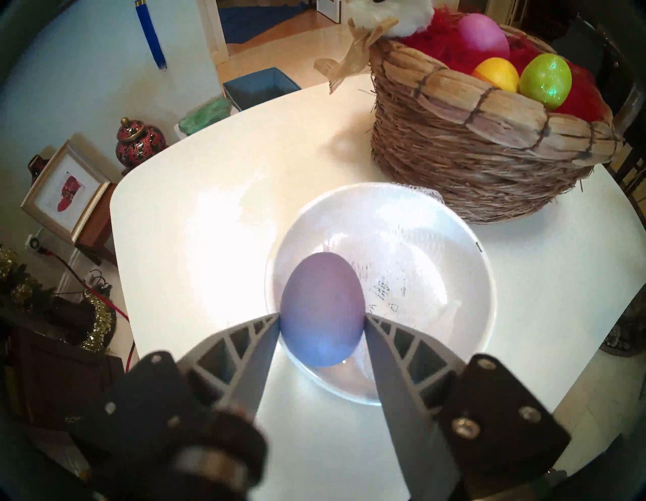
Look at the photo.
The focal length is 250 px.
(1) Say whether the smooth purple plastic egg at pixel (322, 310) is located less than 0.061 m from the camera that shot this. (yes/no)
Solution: no
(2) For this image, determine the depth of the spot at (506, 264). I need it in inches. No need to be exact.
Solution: Estimated at 8 in.
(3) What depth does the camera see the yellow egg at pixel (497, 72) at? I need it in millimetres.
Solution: Looks like 138 mm.
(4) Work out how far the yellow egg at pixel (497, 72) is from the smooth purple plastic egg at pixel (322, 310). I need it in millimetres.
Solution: About 193 mm, straight-line.
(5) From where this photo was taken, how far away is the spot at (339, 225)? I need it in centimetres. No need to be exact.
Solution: Close to 18 cm.
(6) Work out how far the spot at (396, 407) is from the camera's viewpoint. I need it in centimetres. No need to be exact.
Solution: 7 cm from the camera.
